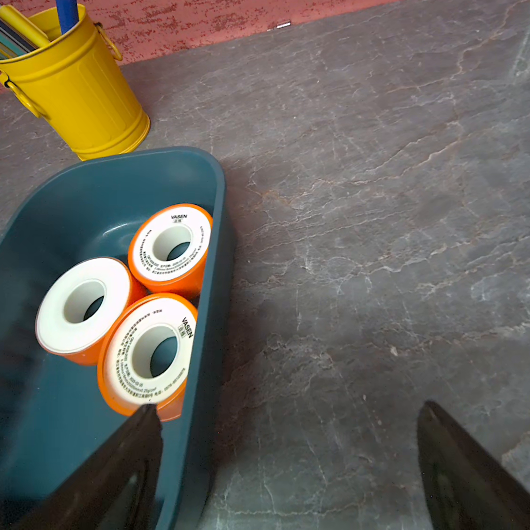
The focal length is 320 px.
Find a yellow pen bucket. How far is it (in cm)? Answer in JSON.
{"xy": [68, 82], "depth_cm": 29.2}
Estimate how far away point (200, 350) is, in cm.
15.1
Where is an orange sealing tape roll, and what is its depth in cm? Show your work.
Pixel: (178, 226)
Endpoints: (161, 292), (176, 205)
Apparent size = √((176 - 161)² + (292 - 205)²) = 88 px
True size ≈ 7.0 cm
Depth = focal length · true size / apparent size = 320 · 7.0 / 88 = 25.5 cm
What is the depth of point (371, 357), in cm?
19.9
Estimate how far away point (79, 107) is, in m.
0.308
